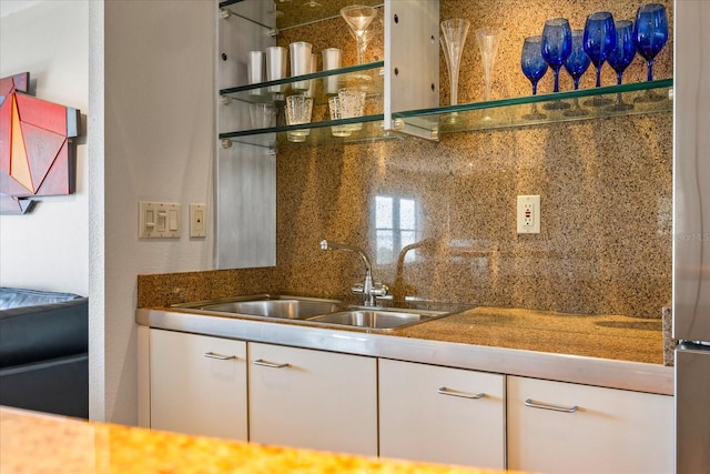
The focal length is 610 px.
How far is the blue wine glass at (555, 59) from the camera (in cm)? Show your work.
Endpoints: (556, 18), (556, 110)
True span ≈ 25.6 cm
Span in the image = 110 - 18 = 92 px
Distance from the camera = focal length · true span / span in the image = 610 · 25.6 / 92 = 169.7 cm
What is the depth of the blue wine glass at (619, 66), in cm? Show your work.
Endpoints: (624, 19), (617, 111)
True span ≈ 24.7 cm
Span in the image = √((624 - 617)² + (111 - 19)²) = 92 px
Distance from the camera = focal length · true span / span in the image = 610 · 24.7 / 92 = 163.8 cm
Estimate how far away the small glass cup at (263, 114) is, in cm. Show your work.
Endpoints: (249, 116), (275, 116)
True span ≈ 10.5 cm
Span in the image = 275 - 249 = 26 px
Distance from the camera = focal length · true span / span in the image = 610 · 10.5 / 26 = 246.3 cm
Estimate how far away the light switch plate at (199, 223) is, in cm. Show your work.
Endpoints: (198, 204), (197, 238)
True span ≈ 12.4 cm
Span in the image = √((198 - 197)² + (238 - 204)²) = 34 px
Distance from the camera = focal length · true span / span in the image = 610 · 12.4 / 34 = 222.5 cm
